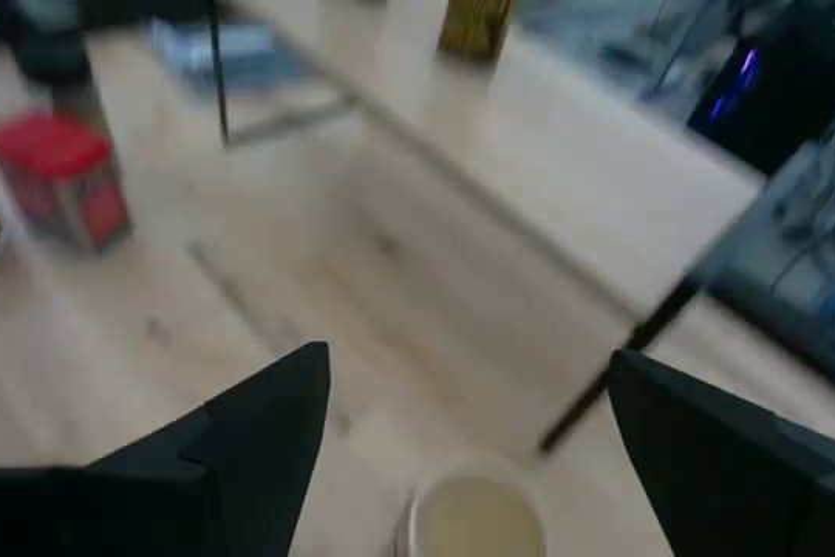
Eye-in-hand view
Question: Which side would I find the lid located at 40,141 on relative to my fingers, left or right?
Answer: left

Question: From the wrist camera's point of view, how high or low is the lid located at 40,141 relative to the gripper's aim?
Answer: 0.029 metres up

